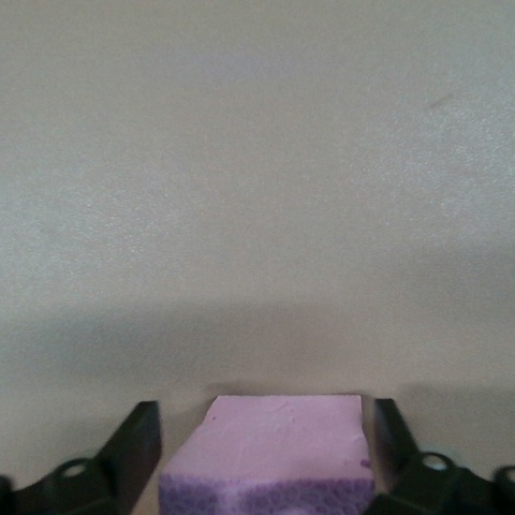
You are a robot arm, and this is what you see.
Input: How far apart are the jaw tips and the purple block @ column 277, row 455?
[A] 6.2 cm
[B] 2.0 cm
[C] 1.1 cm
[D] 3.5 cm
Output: D
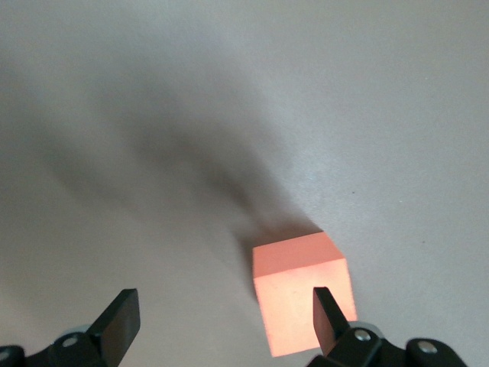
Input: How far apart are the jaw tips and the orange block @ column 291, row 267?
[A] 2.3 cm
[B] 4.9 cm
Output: B
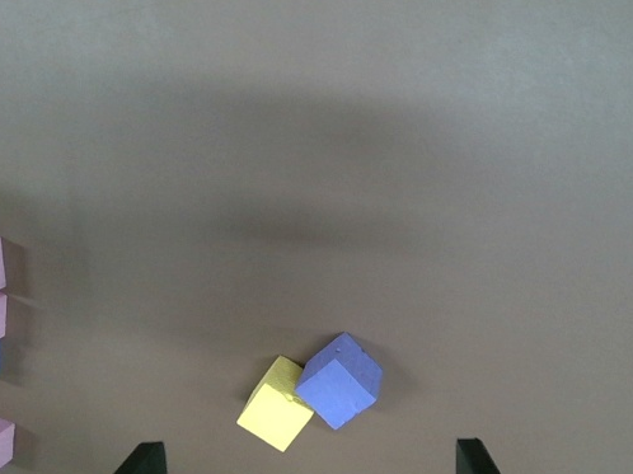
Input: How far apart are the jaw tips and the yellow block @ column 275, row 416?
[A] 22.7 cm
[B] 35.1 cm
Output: B
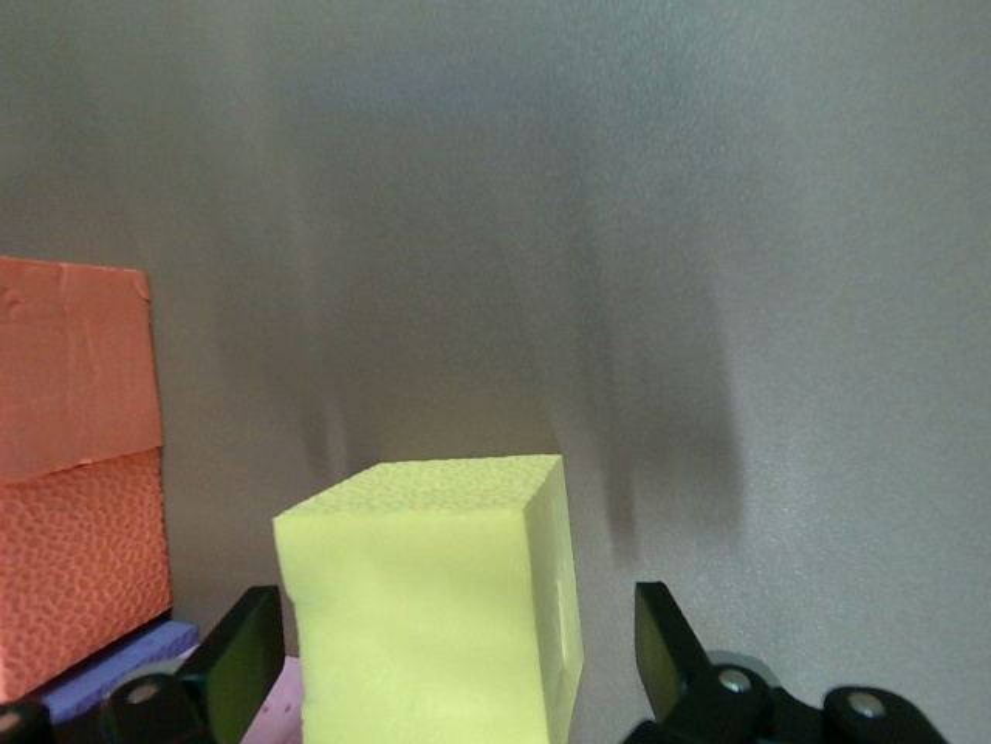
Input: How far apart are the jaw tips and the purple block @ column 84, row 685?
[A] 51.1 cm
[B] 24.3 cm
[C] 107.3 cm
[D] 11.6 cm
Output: D
